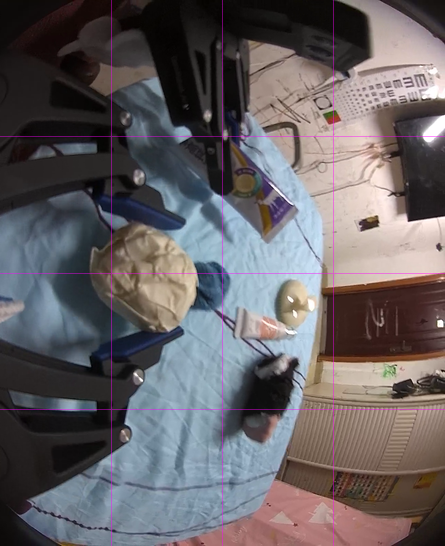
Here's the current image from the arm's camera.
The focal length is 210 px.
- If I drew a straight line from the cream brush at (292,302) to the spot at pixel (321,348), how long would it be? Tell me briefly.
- Looks like 244.2 centimeters.
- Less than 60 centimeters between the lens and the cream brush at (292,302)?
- Yep.
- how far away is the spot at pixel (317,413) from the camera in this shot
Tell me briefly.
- Depth: 149.2 centimeters.
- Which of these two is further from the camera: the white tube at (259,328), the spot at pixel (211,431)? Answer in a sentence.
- The white tube at (259,328) is the farther one.
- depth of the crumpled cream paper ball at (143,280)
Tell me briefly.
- About 8.3 centimeters.
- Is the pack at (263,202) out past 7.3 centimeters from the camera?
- Yep.
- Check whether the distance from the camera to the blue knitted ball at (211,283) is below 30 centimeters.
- Yep.
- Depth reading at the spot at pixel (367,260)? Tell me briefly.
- 214.7 centimeters from the camera.
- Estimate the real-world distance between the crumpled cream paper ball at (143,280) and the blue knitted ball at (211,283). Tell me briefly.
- Around 5.3 centimeters.
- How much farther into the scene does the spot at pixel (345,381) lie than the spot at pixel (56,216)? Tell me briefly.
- Looks like 182.6 centimeters.
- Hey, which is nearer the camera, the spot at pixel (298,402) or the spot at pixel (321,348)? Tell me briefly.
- The spot at pixel (298,402), I think.
